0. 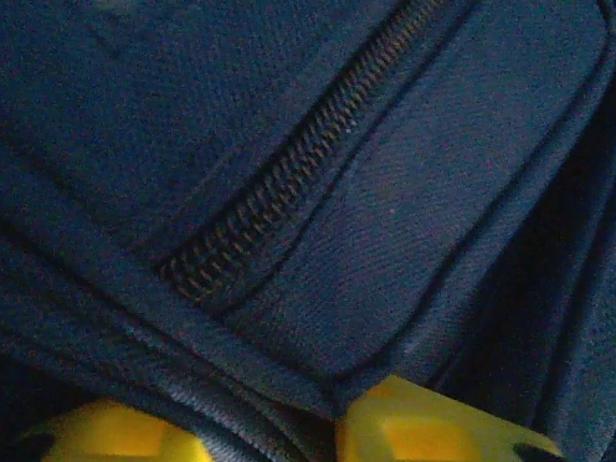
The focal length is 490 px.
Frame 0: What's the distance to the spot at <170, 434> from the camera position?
6.4 cm

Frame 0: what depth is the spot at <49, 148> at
6.5 cm

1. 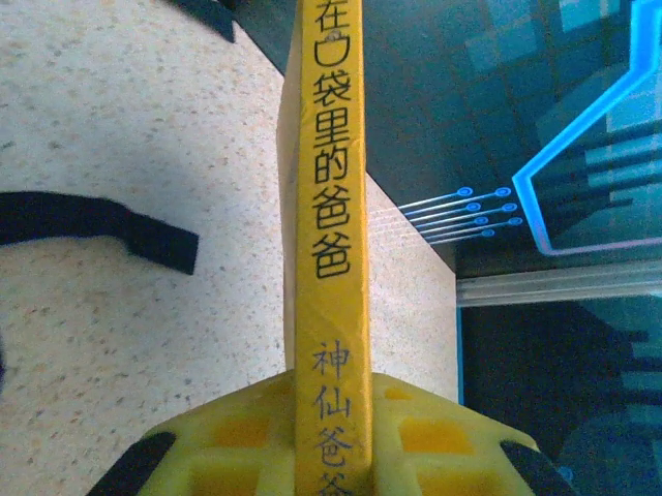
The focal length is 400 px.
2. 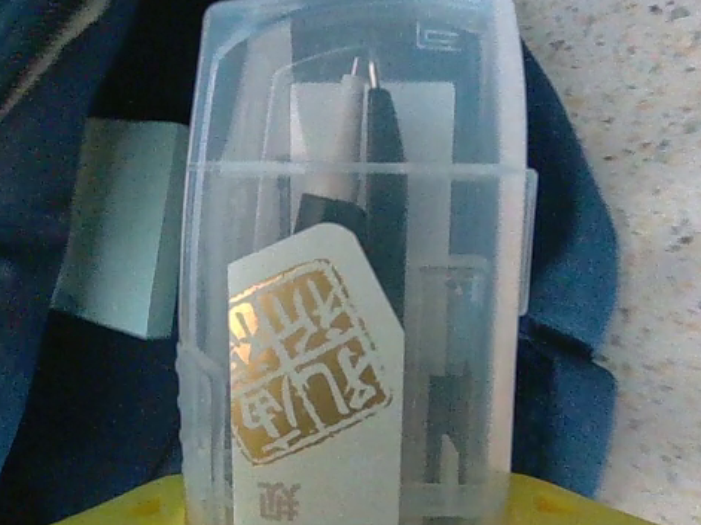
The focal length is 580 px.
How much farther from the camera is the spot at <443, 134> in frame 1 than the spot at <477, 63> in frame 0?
28.2 cm

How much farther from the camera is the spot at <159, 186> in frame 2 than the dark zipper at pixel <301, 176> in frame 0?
11.5 cm

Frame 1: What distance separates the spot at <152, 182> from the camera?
21.9 cm

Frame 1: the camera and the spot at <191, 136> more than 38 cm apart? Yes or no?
no

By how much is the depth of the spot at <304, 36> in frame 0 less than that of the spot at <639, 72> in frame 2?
10.2 cm

